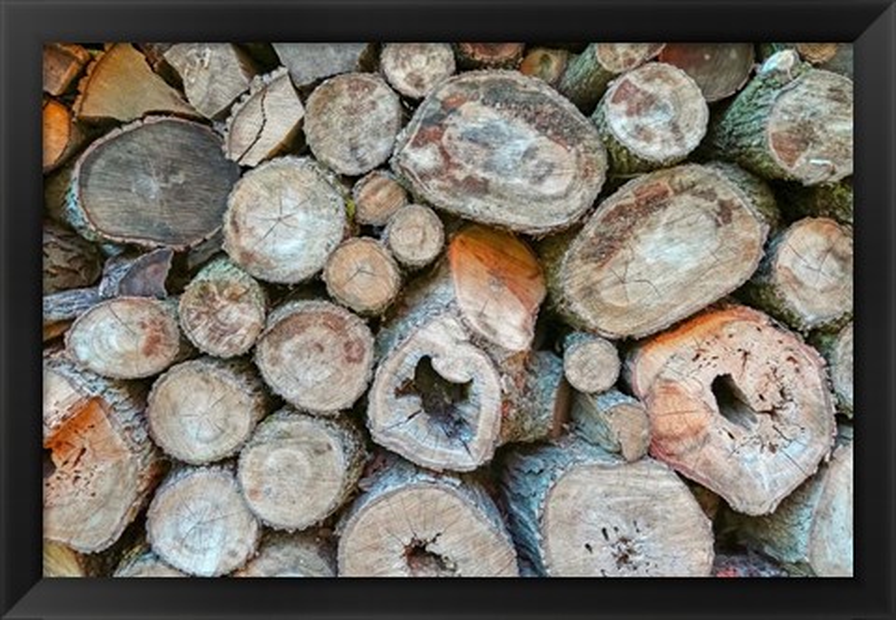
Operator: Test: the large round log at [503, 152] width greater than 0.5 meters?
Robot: No.
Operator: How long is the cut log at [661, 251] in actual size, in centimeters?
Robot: I make the cut log at [661, 251] about 38.9 centimeters.
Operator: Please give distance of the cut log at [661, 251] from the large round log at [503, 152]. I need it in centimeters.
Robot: Best guess: 30.1 centimeters.
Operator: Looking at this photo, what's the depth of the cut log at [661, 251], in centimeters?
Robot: 178.5 centimeters.
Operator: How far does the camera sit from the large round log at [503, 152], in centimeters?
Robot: The large round log at [503, 152] sits about 174.7 centimeters away.
